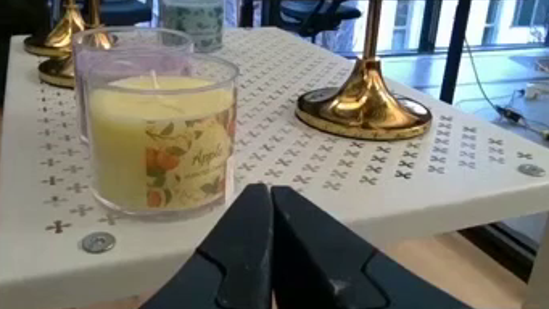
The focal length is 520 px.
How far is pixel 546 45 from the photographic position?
17.035 feet

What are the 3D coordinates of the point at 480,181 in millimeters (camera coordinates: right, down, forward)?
(79, 10, 210)

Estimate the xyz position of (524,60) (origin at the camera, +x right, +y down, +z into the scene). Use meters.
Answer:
(2.139, -0.823, 4.654)

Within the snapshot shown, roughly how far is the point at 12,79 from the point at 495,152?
0.853ft

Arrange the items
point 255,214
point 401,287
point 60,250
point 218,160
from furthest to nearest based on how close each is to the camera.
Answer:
point 218,160, point 60,250, point 255,214, point 401,287

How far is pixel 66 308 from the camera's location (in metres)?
0.14

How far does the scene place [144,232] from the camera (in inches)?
6.20

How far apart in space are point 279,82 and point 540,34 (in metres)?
5.56

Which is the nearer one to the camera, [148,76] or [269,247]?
[269,247]

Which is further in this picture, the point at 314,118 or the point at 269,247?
the point at 314,118

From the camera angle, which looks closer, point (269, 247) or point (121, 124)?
point (269, 247)

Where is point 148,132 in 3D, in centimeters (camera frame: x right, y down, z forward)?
(-3.8, -0.7, 15.3)

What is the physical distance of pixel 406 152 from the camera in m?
0.23

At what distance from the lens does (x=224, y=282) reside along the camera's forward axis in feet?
0.22

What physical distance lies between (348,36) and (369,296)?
3.99 meters

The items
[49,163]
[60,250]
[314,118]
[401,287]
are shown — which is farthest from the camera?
[314,118]

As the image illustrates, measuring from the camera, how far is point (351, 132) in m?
0.24

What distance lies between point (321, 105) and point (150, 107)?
12.3 centimetres

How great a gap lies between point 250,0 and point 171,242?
255.2 centimetres

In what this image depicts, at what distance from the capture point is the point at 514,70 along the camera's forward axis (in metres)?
4.36

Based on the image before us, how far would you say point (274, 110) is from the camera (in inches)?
10.69

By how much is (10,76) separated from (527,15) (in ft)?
18.08

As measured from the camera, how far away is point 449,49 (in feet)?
10.96
